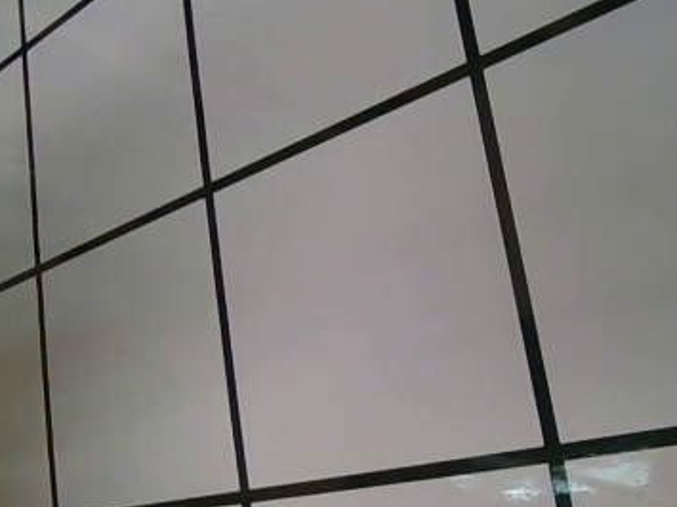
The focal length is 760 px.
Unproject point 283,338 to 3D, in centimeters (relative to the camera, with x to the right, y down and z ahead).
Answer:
(-1.6, 2.6, 22.5)

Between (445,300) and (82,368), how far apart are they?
0.155 m

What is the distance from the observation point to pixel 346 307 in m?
0.213

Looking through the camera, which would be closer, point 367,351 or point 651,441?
point 651,441

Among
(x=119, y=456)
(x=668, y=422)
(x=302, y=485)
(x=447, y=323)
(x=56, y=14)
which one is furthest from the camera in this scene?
(x=56, y=14)

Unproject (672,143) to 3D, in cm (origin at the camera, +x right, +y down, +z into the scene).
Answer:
(7.4, -2.4, 16.5)

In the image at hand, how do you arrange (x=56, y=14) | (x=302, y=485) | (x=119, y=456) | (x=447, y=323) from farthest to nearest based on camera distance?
1. (x=56, y=14)
2. (x=119, y=456)
3. (x=302, y=485)
4. (x=447, y=323)

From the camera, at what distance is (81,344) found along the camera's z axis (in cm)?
28.4

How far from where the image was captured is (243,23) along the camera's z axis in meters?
0.254

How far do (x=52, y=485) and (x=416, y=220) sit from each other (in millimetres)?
183

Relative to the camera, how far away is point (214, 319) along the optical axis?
0.243 m

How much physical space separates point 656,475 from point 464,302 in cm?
6.1

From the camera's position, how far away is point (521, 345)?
18.0cm

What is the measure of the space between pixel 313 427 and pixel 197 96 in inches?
4.79

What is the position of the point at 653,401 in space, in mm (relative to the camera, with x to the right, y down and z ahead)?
(69, 32, 160)

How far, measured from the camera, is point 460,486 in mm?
184

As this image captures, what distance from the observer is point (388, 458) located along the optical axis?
198 mm

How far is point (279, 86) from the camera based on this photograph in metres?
0.240

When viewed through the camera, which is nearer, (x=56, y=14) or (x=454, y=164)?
(x=454, y=164)

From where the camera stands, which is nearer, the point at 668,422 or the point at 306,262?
the point at 668,422

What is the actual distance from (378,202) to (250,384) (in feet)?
0.226

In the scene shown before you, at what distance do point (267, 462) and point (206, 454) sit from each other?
0.026m

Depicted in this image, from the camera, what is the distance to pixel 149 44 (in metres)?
0.282
